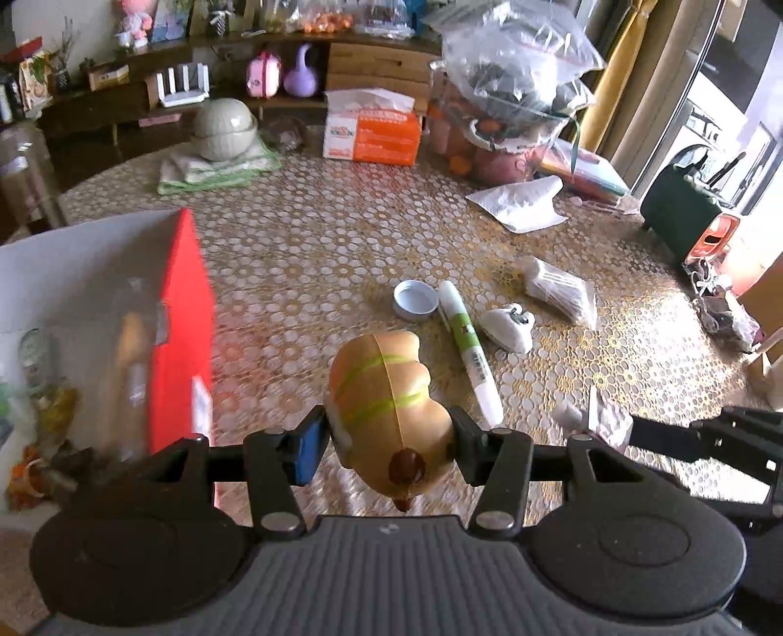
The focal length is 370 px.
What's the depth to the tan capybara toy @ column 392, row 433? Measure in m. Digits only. 0.116
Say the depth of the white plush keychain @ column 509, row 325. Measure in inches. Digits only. 12.2
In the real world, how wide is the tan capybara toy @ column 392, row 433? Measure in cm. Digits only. 3.9
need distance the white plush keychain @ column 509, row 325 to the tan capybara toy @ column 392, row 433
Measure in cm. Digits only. 22.3
